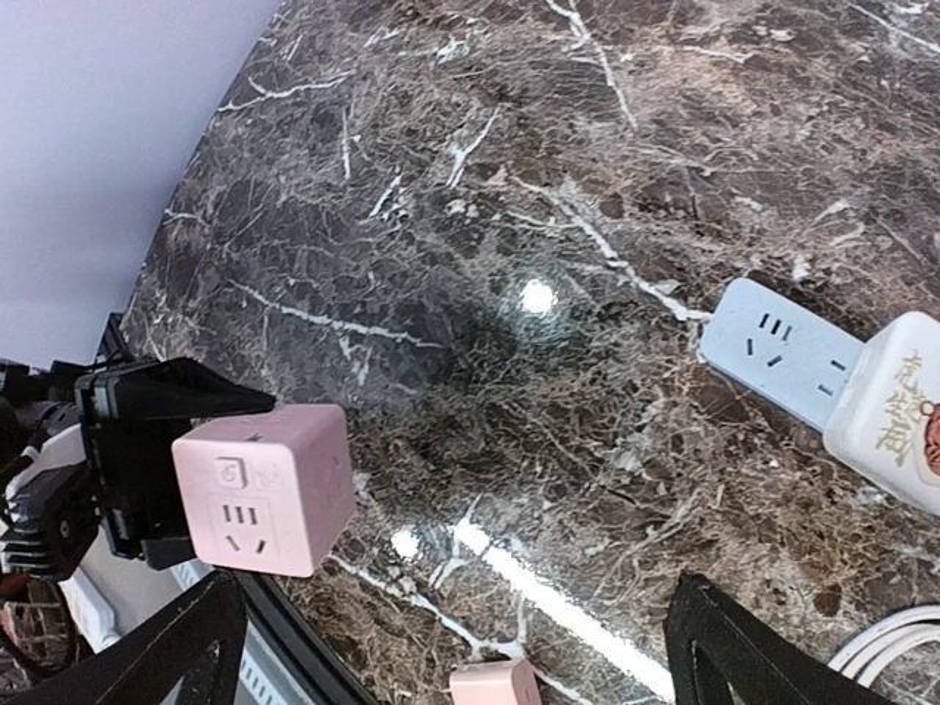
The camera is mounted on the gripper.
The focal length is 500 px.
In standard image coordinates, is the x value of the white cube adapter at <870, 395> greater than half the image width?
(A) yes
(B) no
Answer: A
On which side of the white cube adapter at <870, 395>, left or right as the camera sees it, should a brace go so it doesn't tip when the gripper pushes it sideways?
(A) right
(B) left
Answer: A
